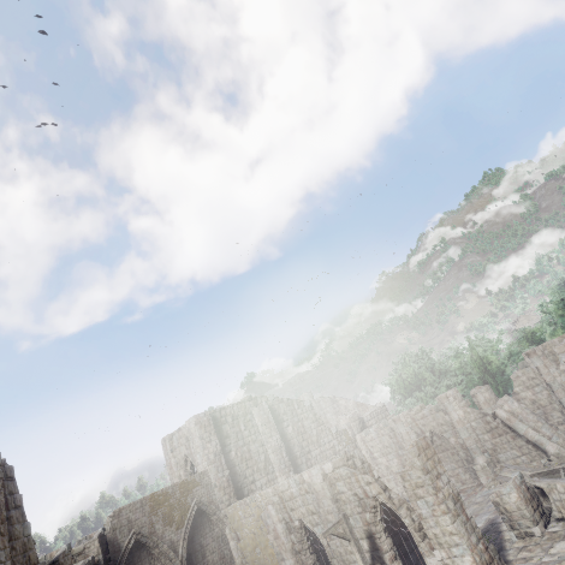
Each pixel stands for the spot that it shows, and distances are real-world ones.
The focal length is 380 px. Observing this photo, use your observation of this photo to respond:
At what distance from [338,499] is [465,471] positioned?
599 inches

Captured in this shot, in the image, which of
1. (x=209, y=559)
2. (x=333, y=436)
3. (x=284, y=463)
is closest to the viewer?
(x=209, y=559)

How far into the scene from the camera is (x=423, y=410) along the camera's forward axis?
30.5m

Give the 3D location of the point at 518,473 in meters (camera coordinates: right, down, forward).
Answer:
(10.81, 8.69, 18.21)

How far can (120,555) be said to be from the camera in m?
20.3

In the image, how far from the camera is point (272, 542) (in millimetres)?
21637

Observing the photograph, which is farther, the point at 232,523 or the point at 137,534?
the point at 232,523

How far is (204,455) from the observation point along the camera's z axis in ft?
86.2

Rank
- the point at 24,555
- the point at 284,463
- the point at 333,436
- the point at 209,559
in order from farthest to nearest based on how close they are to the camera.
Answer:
1. the point at 333,436
2. the point at 284,463
3. the point at 209,559
4. the point at 24,555

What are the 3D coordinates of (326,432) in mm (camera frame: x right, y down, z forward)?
(3729, 12668, 33528)

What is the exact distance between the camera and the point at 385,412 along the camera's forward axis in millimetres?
38977

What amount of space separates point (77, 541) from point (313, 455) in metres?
17.0

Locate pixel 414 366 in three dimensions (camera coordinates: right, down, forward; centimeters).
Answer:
(1604, 1014, 4762)

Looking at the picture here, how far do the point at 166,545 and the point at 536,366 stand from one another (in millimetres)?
27134

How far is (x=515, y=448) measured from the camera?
26046 millimetres

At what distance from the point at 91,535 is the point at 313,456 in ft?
53.6

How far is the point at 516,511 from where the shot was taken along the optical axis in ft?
57.1

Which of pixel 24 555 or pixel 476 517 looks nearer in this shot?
pixel 24 555

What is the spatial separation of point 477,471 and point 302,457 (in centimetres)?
1235

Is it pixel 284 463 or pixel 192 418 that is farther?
pixel 284 463

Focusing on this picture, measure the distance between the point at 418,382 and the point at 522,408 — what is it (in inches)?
832

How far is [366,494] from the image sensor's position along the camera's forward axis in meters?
17.4

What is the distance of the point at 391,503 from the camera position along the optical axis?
54.1 ft
